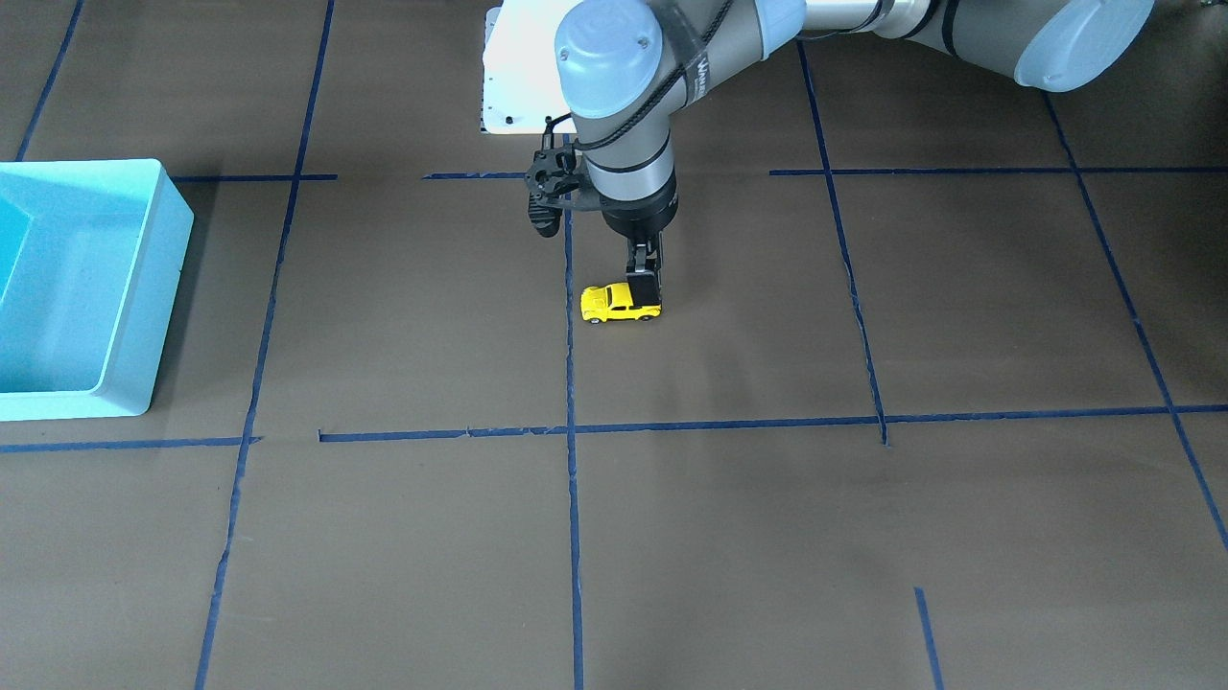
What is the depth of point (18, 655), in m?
0.703
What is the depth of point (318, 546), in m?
0.764
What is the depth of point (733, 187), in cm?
100.4
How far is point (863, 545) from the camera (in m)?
0.789
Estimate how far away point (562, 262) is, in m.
0.931
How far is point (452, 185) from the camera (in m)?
0.976
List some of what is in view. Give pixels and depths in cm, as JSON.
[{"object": "teal plastic bin", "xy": [93, 253], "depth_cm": 90.1}]
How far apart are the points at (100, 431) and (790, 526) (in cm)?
84.8
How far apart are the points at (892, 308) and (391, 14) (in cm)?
93.7
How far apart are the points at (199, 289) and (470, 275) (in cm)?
36.0
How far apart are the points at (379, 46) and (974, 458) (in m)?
1.082
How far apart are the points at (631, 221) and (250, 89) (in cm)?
78.5
